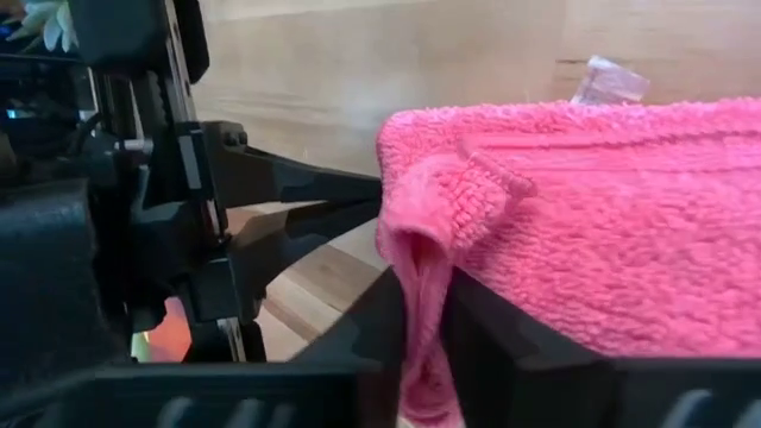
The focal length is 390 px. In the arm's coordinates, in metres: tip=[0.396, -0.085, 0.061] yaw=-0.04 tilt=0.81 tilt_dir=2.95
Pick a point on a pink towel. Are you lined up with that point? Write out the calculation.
Pink towel: pixel (587, 202)
Where the gripper would land if lowered straight down: (534, 234)
Offset right in the picture ≈ 0.030 m
Offset up in the picture ≈ 0.023 m
Picture right, in the arm's axes = (cos(yaw), sin(yaw)) = (cos(-0.04), sin(-0.04)) = (0.999, -0.040)
Picture up, in the arm's axes = (-sin(yaw), cos(yaw)) = (0.040, 0.999)
Move = offset right × picture right + offset up × picture up = 0.030 × (0.999, -0.040) + 0.023 × (0.040, 0.999) = (0.031, 0.022) m
Goal = tip + move = (0.396, -0.085) + (0.031, 0.022) = (0.427, -0.063) m
Length of the move = √(0.031² + 0.022²) = 0.038 m
Lined up (within 0.02 m)? 0.038 ≥ 0.02, so no
